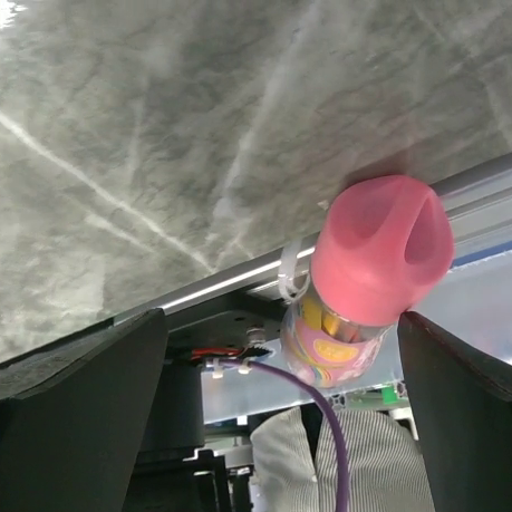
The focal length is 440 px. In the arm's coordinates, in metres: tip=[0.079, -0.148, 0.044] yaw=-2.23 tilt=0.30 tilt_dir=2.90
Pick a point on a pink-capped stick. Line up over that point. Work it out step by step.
Pink-capped stick: pixel (382, 251)
Spot straight below the gripper: (268, 221)
Error right in the picture ≈ 0.034 m
Error up in the picture ≈ 0.021 m, ignoring height (the point only appears below the landing spot because of the viewpoint)
Picture right, in the arm's axes = (cos(yaw), sin(yaw)) = (cos(-2.23), sin(-2.23)) = (-0.612, -0.790)
Picture up, in the arm's axes = (-sin(yaw), cos(yaw)) = (0.790, -0.612)
Move = error right × picture right + error up × picture up = 0.034 × (-0.612, -0.790) + 0.021 × (0.790, -0.612) = (-0.004, -0.040) m
New position = tip + move = (0.079, -0.148) + (-0.004, -0.040) = (0.075, -0.188) m
Length of the move = √((-0.004)² + (-0.040)²) = 0.040 m
Already lined up (within 0.02 m)? 0.040 ≥ 0.02, so no
